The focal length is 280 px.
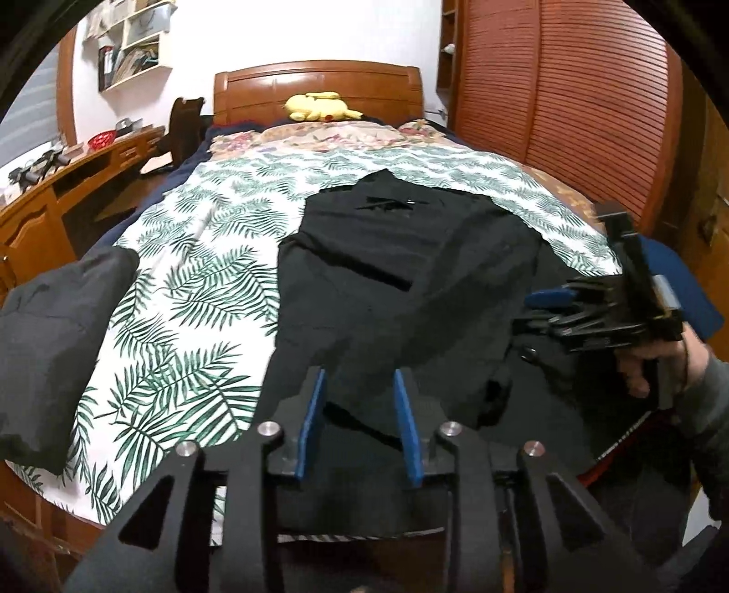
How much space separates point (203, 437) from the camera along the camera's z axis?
16.4cm

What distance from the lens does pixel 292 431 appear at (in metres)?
0.077

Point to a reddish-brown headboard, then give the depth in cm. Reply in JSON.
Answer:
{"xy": [319, 82], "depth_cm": 141.8}

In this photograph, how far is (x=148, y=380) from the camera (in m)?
0.206

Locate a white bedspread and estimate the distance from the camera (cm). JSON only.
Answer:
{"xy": [196, 292], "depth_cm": 33.3}

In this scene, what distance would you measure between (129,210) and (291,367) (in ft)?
3.983

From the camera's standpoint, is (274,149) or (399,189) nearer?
(399,189)

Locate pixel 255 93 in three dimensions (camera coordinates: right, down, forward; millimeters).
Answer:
(-697, -1380, 1356)

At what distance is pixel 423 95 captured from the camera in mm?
1685

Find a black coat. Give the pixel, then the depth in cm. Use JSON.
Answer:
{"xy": [410, 283], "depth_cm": 32.2}

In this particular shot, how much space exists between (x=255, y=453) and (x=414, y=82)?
2.265 metres

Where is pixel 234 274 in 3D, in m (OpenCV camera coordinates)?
(-0.177, -0.041, 0.360)

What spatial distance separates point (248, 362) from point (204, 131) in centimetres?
173.5

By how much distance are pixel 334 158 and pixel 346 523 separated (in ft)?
3.171

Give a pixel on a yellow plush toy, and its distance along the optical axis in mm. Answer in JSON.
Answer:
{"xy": [319, 106], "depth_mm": 1376}

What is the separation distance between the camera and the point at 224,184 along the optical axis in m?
0.629

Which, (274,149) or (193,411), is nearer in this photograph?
(193,411)

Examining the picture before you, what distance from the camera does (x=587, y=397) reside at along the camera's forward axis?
7.73 inches

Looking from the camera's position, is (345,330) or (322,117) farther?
(322,117)

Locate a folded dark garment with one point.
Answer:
(55,338)

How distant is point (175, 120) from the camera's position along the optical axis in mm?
837

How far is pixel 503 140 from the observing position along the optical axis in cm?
112.0
